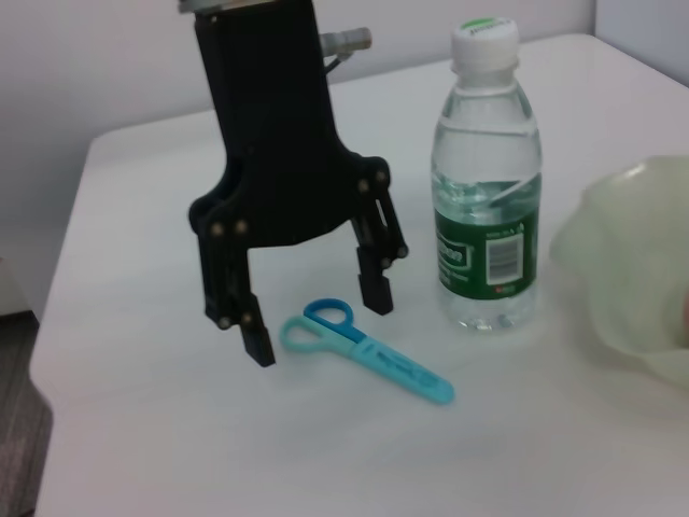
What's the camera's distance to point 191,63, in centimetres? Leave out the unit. 73.2
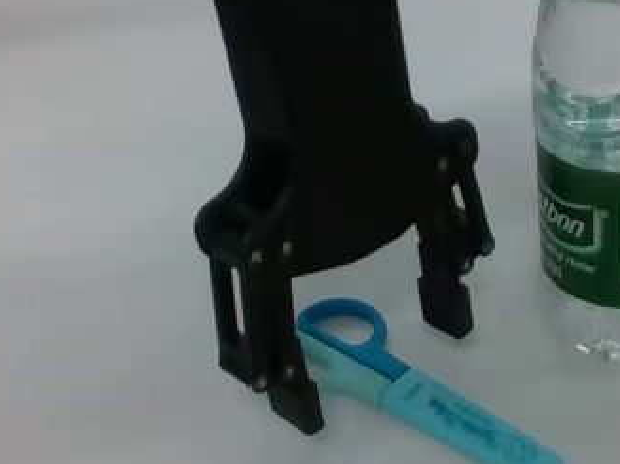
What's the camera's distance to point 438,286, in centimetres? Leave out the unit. 38.7
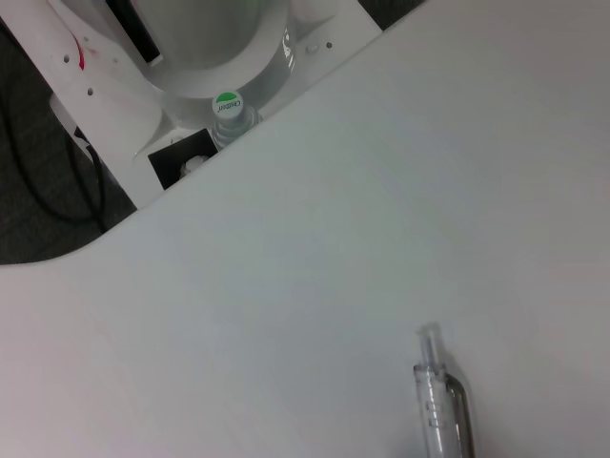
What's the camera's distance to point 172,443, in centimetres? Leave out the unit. 19.7
